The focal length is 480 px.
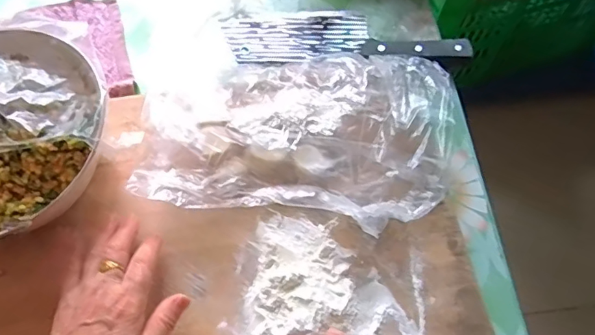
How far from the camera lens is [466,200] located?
1.561 ft

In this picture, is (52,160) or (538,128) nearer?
(52,160)

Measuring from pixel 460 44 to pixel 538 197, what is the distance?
2.895ft

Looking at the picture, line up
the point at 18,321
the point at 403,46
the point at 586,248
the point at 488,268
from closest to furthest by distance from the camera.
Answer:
the point at 18,321 → the point at 488,268 → the point at 403,46 → the point at 586,248

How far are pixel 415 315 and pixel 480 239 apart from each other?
0.100 m

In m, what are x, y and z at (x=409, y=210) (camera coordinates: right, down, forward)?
(0.095, 0.037, 0.421)

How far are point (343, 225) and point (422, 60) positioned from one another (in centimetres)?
19.3

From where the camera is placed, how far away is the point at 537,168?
1.267m

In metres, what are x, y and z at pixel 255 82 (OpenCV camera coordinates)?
(-0.041, -0.081, 0.455)

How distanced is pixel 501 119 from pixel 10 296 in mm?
1212

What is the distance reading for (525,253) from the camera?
4.045 ft

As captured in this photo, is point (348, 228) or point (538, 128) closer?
point (348, 228)

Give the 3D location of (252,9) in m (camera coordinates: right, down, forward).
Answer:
(-0.054, -0.187, 0.563)

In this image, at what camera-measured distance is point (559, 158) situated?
122.8cm

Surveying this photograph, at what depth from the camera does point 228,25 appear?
0.554 metres

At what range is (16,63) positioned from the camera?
1.355 feet

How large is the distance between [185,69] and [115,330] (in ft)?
0.971

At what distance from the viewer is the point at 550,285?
1186mm

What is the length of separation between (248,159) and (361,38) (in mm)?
201

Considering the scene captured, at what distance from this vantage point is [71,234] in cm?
41.0

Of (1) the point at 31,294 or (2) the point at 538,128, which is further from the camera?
(2) the point at 538,128

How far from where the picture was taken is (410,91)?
1.551 ft

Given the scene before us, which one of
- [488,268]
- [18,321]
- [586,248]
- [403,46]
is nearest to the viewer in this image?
[18,321]
